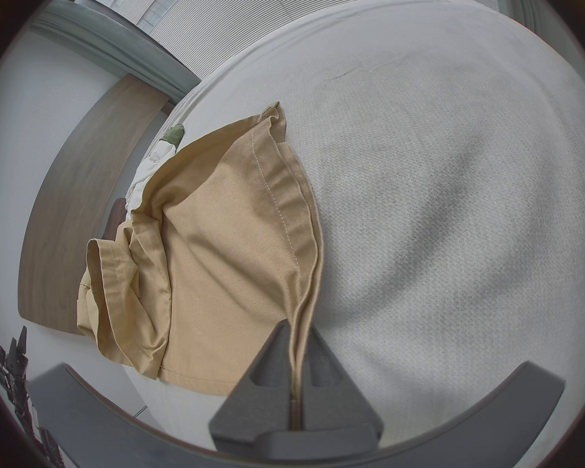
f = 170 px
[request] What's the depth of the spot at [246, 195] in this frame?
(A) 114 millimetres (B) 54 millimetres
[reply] A
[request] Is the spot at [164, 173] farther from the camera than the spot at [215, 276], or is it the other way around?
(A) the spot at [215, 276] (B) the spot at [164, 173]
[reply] B
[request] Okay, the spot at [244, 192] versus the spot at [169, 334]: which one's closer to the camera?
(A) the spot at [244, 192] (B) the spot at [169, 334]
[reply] A
